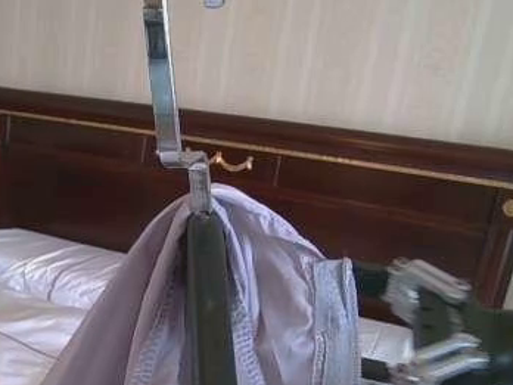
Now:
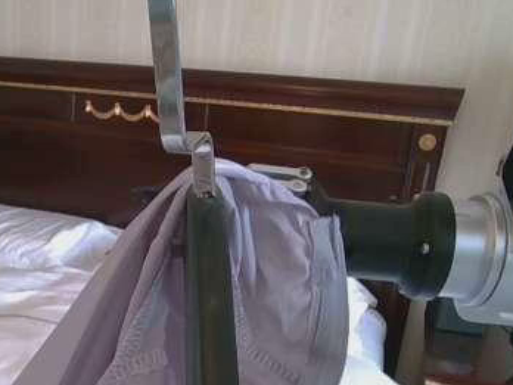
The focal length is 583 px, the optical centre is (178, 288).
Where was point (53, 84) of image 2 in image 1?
[126, 126]
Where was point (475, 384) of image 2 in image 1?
out of view
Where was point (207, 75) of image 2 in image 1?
[279, 126]
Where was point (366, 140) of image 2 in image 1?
[445, 202]
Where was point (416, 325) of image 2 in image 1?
out of view
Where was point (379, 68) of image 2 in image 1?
[463, 129]
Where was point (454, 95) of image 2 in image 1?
out of view
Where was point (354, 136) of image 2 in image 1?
[432, 197]
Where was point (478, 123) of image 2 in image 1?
out of view
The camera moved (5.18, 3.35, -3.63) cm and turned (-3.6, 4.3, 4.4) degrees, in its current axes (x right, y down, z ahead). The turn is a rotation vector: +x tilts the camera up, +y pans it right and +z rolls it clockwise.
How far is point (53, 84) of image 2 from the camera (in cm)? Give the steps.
Same point in image 1: (126, 126)
Lens distortion: small
With the camera's turn undone = (126, 126) rotated by (3.6, -4.3, -4.4) degrees = (66, 90)
Shift in x = 66 - 53 = 13 px
Pixels from centre = 66 - 178 = -112 px
Depth = (focal length × move right - pixels from centre × move ahead) / shift = (583 × 5.18 - (-112) × (-3.63)) / 13 = (3019.94 - 406.56) / 13 = 2613.38 / 13 = 201.0 cm
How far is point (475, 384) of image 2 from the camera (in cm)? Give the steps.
Same point in image 1: out of view, so can't triangulate
Estimated depth ≈ 125.5 cm
